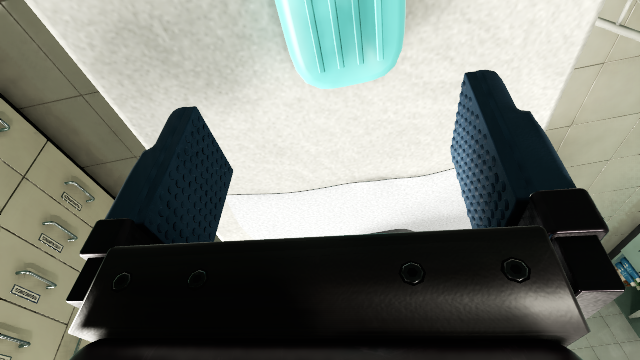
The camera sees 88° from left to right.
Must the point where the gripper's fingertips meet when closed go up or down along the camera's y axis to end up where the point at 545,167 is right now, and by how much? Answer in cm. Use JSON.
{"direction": "down", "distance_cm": 1.7}

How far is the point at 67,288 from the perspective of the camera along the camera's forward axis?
1.218 meters

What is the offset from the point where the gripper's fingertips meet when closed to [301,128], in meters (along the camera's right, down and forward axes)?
(-0.020, -0.026, 0.162)

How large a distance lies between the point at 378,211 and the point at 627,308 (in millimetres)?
3446

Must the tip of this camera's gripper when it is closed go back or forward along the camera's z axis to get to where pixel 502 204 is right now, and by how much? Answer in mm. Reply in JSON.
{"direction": "back", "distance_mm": 48}

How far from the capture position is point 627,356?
2.507 meters

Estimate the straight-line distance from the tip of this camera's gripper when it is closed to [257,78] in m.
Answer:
0.143

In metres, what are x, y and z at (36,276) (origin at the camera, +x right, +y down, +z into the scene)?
(-0.921, 0.313, 1.070)

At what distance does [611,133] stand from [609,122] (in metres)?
0.098

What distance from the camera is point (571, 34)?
247 millimetres

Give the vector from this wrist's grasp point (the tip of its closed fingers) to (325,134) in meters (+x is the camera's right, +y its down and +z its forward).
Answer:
(0.001, -0.021, 0.170)

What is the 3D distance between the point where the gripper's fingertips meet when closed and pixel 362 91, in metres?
0.151

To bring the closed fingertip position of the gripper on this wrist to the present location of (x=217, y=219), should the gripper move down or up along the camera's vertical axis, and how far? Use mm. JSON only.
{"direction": "down", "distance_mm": 36}

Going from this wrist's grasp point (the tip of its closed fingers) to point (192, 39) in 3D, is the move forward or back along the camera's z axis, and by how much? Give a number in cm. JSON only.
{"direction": "forward", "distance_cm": 9.4}

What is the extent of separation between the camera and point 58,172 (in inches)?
50.10

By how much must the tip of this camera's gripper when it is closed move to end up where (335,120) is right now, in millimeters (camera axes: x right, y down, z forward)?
(10, -32, 159)

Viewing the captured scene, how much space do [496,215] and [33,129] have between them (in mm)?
1570

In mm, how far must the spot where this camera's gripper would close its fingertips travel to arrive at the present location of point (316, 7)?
83

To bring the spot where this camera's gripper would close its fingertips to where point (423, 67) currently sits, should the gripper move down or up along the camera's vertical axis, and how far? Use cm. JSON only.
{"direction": "up", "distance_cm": 6.8}

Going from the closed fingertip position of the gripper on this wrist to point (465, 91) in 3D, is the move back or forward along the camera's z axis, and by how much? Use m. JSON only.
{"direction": "back", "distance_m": 0.022}
